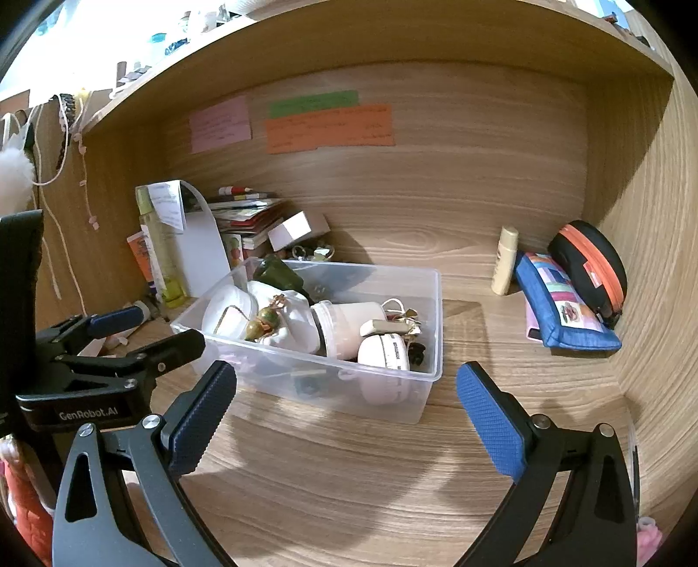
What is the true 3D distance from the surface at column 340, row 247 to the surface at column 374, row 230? 2.6 inches
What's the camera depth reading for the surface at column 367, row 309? 10.5 inches
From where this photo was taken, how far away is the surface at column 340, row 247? 17.8 inches
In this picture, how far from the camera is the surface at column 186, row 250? 15.4 inches
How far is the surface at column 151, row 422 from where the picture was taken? 2.4 inches
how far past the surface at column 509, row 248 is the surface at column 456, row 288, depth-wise 2.8 inches
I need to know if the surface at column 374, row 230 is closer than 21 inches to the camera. yes
